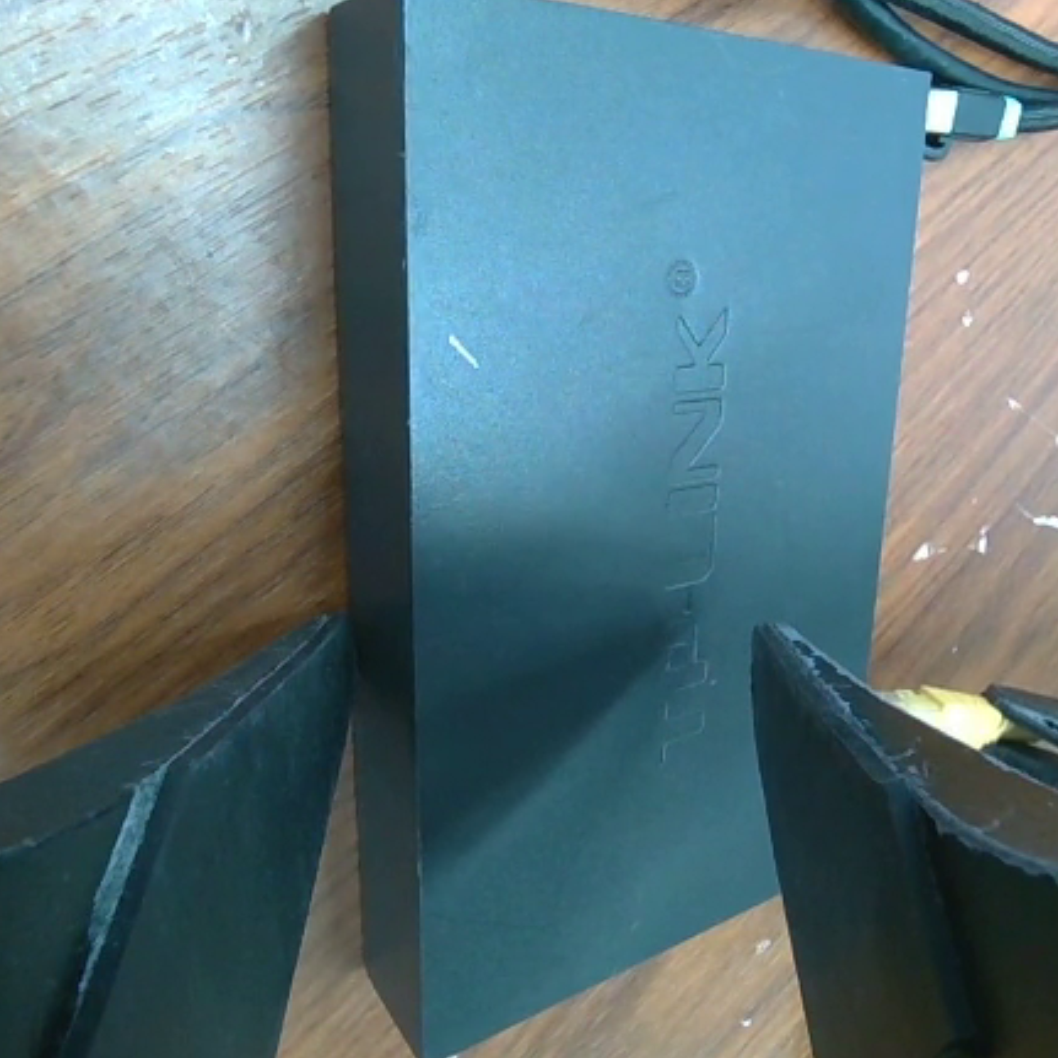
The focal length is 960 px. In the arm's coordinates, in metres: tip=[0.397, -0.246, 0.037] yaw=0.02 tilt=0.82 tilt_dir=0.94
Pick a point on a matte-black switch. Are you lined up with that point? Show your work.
Matte-black switch: at (612, 524)
Spot straight below the gripper: (549, 639)
Gap right in the image: about 0.007 m
Gap up in the image: about 0.019 m
Image right, in the arm's axes = (cos(yaw), sin(yaw)) = (cos(0.02), sin(0.02)) = (1.000, 0.020)
Image up, in the arm's axes = (-sin(yaw), cos(yaw)) = (-0.020, 1.000)
Move = gap right * image right + gap up * image up = 0.007 * (1.000, 0.020) + 0.019 * (-0.020, 1.000) = (0.007, 0.019) m
Goal = tip + move = (0.397, -0.246) + (0.007, 0.019) = (0.404, -0.227) m
Length of the move = sqrt(0.007^2 + 0.019^2) = 0.02025 m
Lined up (within 0.02 m)? 0.02025 >= 0.02, so no
